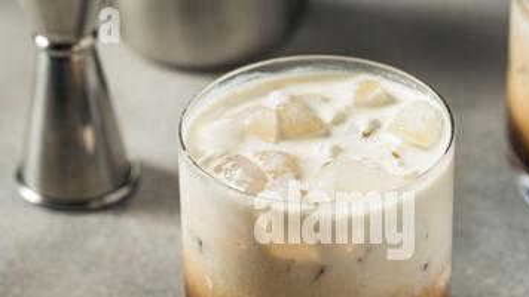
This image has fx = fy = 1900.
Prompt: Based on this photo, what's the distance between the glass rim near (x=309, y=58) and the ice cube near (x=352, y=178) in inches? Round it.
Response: Somewhere around 3 in.

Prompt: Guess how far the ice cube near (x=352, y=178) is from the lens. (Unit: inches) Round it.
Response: The depth is 23 in.

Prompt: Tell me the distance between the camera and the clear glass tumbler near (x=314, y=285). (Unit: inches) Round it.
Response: The clear glass tumbler near (x=314, y=285) sits about 23 in away.

